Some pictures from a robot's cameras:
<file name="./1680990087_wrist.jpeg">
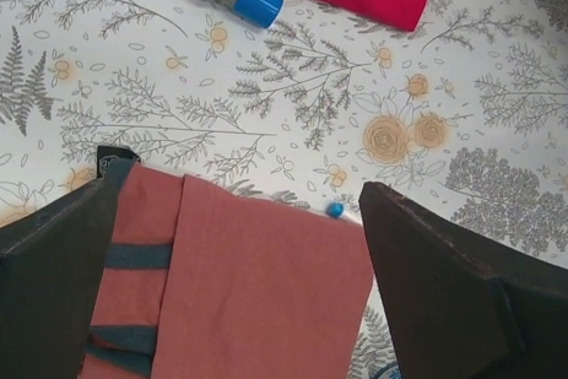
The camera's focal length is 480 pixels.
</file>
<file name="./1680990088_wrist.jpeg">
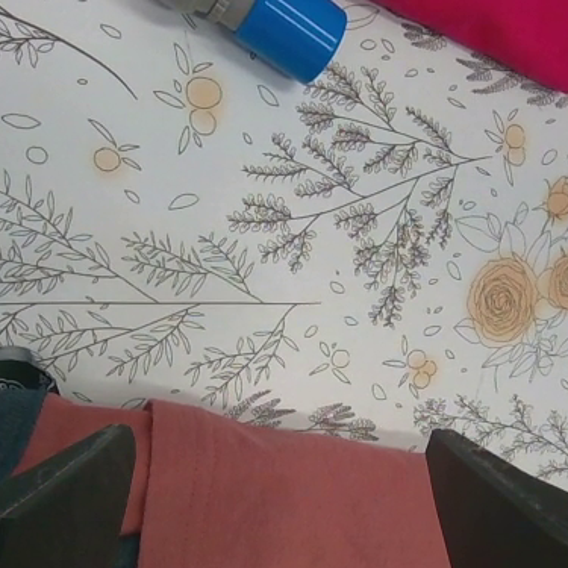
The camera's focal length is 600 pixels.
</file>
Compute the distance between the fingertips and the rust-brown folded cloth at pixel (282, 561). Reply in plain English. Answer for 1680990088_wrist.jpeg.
The rust-brown folded cloth at pixel (282, 561) lies roughly 9.4 cm from the fingertips.
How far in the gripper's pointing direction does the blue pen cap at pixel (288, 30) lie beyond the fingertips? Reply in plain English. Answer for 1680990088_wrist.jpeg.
The forward distance from the fingertips along the approach axis to the blue pen cap at pixel (288, 30) is 13.0 cm.
